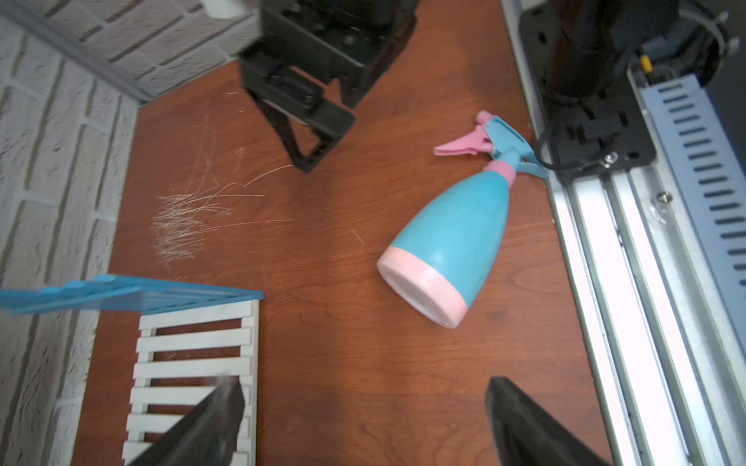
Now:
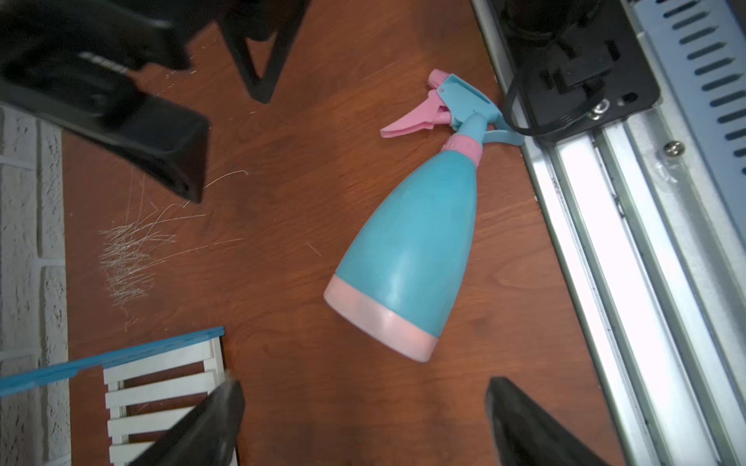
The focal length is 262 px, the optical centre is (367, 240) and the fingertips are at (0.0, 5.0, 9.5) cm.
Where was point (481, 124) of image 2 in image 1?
[516, 157]
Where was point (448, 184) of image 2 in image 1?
[487, 194]
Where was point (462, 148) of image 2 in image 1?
[500, 171]
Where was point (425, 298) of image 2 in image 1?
[464, 271]
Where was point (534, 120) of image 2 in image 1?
[558, 160]
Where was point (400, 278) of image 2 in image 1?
[446, 252]
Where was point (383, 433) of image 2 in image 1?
[399, 401]
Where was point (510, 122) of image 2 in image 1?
[539, 158]
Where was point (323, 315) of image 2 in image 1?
[358, 293]
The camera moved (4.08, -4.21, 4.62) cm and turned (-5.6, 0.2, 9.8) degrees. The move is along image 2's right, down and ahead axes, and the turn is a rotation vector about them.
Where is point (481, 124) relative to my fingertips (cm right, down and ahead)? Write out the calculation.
Same point in image 1: (516, 157)
Lens distortion: small
Corrected for the turn = (516, 157) rotated by (5.6, -0.2, -9.8) degrees = (502, 103)
Parallax in x = 502 - 481 = 21 px
Pixels from centre = 502 - 367 = 135 px
Depth = (focal length * move right - pixels from centre * move ahead) / parallax = (262 * 4.08 - 135 * 4.62) / 21 = (1068.96 - 623.7) / 21 = 445.26 / 21 = 21.2 cm
Right of the camera ~ 9.3 cm
Down from the camera ~ -8.8 cm
Offset = (right, down, depth) - fingertips = (9.3, -8.8, 21.2) - (0.0, 5.0, 9.5) = (9.3, -13.8, 11.7) cm
Between the fingers? no
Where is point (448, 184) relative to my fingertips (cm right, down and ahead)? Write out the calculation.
Same point in image 1: (487, 194)
Lens distortion: small
Corrected for the turn = (487, 194) rotated by (5.6, -0.2, -9.8) degrees = (477, 147)
Parallax in y = 147 - 184 = -37 px
Pixels from centre = 147 - 240 = -93 px
Depth = (focal length * move down - pixels from centre * move ahead) / parallax = (262 * (-4.21) - (-93) * 4.62) / (-37) = (-1103.02 - (-429.66)) / (-37) = -673.36 / (-37) = 18.2 cm
Right of the camera ~ 5.6 cm
Down from the camera ~ -3.6 cm
Offset = (right, down, depth) - fingertips = (5.6, -3.6, 18.2) - (0.0, 5.0, 9.5) = (5.6, -8.6, 8.7) cm
Between the fingers? no
